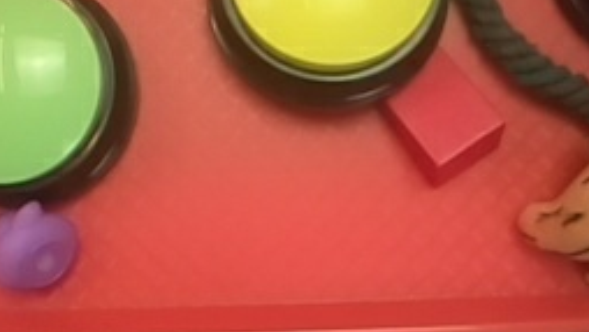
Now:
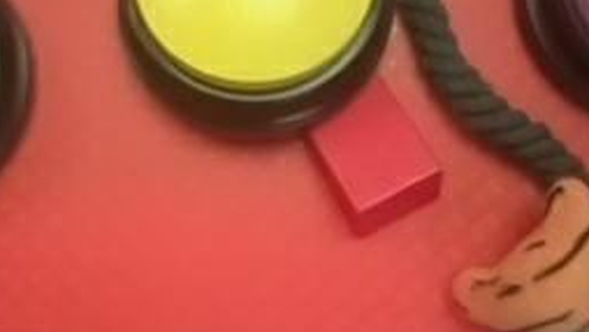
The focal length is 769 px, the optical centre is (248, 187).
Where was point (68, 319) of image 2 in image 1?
[192, 284]
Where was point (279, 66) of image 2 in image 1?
[359, 48]
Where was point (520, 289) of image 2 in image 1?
[582, 216]
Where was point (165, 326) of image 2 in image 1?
[276, 281]
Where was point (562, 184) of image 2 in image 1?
out of view
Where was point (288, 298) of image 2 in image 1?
[378, 246]
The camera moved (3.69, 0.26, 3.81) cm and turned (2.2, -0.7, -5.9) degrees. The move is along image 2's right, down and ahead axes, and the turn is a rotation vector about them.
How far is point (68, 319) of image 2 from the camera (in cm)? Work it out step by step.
Match in image 1: (192, 284)
Lens distortion: small
With the camera's turn undone = (192, 284) rotated by (-2.2, 0.7, 5.9) degrees = (190, 308)
Shift in x = 190 - 68 = 122 px
Pixels from centre = 190 - 248 = -58 px
Depth = (focal length × move right - pixels from centre × move ahead) / shift = (769 × 3.69 - (-58) × 3.81) / 122 = (2837.61 - (-220.98)) / 122 = 3058.59 / 122 = 25.1 cm
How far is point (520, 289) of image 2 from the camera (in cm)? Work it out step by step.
Match in image 1: (582, 216)
Lens distortion: small
With the camera's turn undone = (582, 216) rotated by (-2.2, 0.7, 5.9) degrees = (588, 281)
Shift in x = 588 - 520 = 68 px
Pixels from centre = 588 - 248 = 340 px
Depth = (focal length × move right - pixels from centre × move ahead) / shift = (769 × 3.69 - 340 × 3.81) / 68 = (2837.61 - 1295.4) / 68 = 1542.21 / 68 = 22.7 cm
